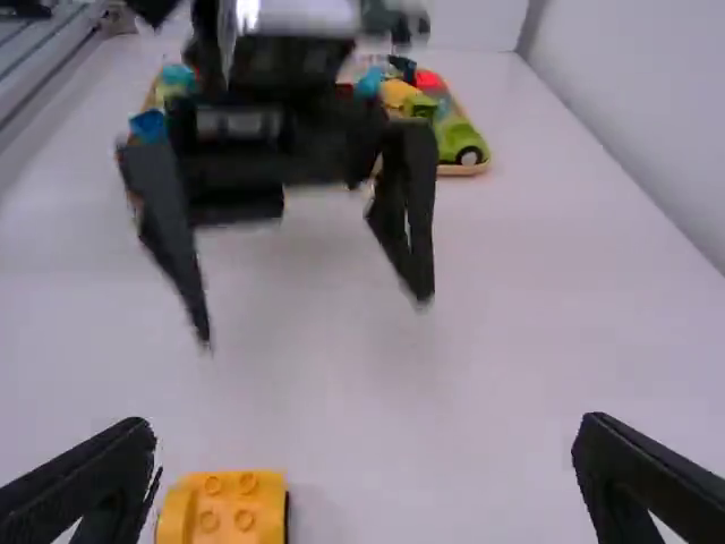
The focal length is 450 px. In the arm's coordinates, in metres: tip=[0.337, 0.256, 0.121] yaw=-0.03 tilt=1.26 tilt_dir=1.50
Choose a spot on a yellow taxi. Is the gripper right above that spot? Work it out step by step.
Yellow taxi: at (229, 513)
Going straight down, the gripper lands: below the image
Error right in the image ≈ -0.052 m
Error up in the image ≈ 0.027 m
Image right, in the arm's axes = (cos(yaw), sin(yaw)) = (cos(-0.03), sin(-0.03)) = (1.000, -0.030)
Image up, in the arm's axes = (-sin(yaw), cos(yaw)) = (0.030, 1.000)
Move = error right × image right + error up × image up = -0.052 × (1.000, -0.030) + 0.027 × (0.030, 1.000) = (-0.051, 0.029) m
Target = tip + move = (0.337, 0.256) + (-0.051, 0.029) = (0.286, 0.285) m
Length of the move = √((-0.051)² + 0.029²) = 0.059 m
Lined up (within 0.02 m)? 0.059 ≥ 0.02, so no
